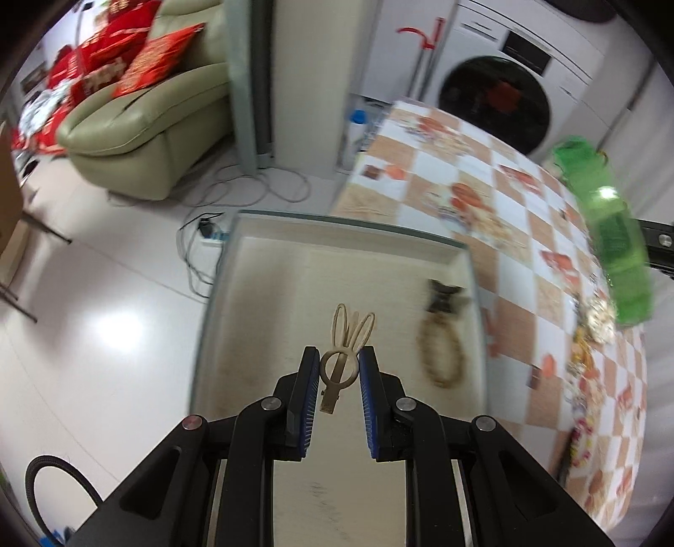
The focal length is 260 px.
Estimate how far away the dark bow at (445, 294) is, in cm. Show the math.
Actual span ≈ 2.5 cm
Opposite edges: (444, 312), (446, 285)
Apparent span = √((446 − 444)² + (312 − 285)²) = 27 px
Distance from the camera = focal length × actual span / apparent span = 260 × 2.5 / 27 = 24.1 cm
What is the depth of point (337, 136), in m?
0.841
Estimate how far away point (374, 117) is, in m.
0.947
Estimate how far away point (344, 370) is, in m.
0.128
